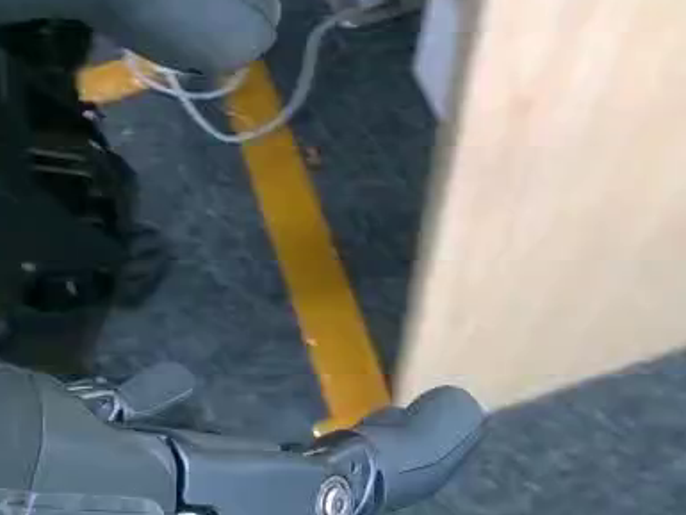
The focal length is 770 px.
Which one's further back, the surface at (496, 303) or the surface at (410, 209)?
the surface at (410, 209)
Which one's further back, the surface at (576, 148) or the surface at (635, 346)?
the surface at (635, 346)
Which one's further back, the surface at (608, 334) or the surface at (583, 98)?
the surface at (608, 334)
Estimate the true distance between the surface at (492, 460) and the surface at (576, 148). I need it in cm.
approximately 44 cm
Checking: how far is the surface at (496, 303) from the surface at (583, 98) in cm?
approximately 20 cm
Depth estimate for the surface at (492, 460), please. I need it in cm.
approximately 73 cm
